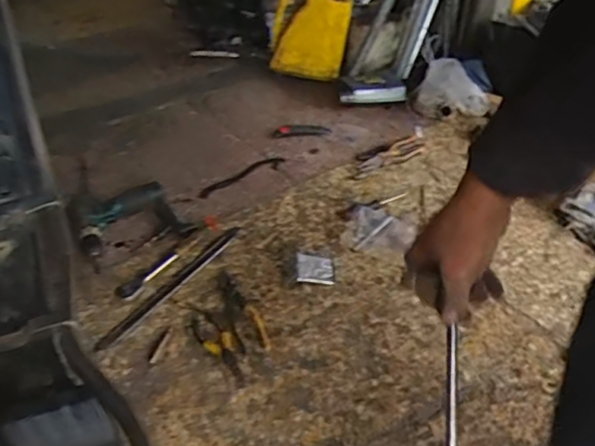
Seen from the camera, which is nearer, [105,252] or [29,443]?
[29,443]

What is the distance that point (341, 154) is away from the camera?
146.8 cm

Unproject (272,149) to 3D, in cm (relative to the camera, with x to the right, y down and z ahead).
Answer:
(-6.8, -20.3, 149.9)

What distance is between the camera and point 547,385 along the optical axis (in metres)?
0.93

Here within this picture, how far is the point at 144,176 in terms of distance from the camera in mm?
1371

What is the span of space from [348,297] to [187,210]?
1.451 feet

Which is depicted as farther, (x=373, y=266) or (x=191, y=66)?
(x=191, y=66)

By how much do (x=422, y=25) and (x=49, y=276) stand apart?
144.9 centimetres

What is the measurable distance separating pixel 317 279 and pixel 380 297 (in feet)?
0.43

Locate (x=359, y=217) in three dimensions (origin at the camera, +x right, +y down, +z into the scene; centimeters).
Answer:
(14.0, -1.3, 122.5)

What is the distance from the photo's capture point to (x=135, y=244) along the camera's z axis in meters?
1.18

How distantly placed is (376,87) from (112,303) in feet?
3.57

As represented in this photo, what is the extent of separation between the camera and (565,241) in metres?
1.22

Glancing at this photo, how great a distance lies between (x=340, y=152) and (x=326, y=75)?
1.542 feet

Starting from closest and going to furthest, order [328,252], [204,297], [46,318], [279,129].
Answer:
[46,318], [204,297], [328,252], [279,129]

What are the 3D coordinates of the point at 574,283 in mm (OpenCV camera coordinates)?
(569, 124, 1114)

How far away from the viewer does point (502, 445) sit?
0.84m

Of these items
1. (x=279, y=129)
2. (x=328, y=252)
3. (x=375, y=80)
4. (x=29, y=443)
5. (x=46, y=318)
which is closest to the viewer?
(x=29, y=443)

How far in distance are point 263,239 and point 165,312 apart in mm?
279

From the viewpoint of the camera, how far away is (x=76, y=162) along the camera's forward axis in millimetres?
1412

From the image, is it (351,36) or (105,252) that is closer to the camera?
(105,252)

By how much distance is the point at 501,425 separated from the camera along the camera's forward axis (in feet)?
2.85

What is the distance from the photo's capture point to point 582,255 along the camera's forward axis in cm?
119.5
